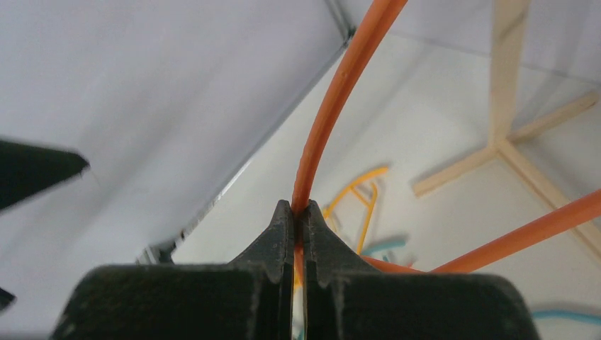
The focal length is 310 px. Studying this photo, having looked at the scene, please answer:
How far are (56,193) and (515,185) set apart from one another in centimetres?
77.2

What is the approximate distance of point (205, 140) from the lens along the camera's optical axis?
69.7cm

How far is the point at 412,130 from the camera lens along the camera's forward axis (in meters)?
0.542

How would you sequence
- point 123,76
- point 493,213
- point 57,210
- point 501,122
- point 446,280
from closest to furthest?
point 446,280 → point 501,122 → point 493,213 → point 123,76 → point 57,210

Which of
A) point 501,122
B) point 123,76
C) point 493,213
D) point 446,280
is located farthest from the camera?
point 123,76

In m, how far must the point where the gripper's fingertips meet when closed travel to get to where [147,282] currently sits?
0.118

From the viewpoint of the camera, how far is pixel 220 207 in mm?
681

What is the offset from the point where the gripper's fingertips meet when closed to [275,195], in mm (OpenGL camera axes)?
(-55, -35, -472)

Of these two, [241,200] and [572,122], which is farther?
[241,200]

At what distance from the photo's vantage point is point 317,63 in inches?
30.74

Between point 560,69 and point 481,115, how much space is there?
125 mm

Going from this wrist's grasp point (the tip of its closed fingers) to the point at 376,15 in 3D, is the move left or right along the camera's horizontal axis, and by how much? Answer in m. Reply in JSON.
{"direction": "right", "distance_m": 0.022}

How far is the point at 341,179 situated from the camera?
56.5cm

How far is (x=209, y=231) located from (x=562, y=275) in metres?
0.597

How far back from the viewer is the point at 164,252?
730 mm

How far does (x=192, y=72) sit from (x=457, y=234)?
0.552 m

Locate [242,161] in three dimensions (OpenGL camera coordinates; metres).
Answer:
(-0.152, 0.021, -0.773)

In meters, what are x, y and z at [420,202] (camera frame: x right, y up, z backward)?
(0.185, -0.052, -0.480)

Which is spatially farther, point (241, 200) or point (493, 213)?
point (241, 200)

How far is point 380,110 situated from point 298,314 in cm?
55.6

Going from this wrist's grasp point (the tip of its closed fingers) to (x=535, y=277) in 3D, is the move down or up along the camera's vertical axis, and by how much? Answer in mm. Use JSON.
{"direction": "down", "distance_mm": 116}

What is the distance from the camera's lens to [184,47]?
0.571m

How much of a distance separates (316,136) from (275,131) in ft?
2.126

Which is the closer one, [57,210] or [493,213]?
[493,213]

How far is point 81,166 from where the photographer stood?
180 mm

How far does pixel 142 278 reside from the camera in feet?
0.108

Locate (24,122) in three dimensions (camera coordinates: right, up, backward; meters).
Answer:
(-0.444, 0.076, -0.482)
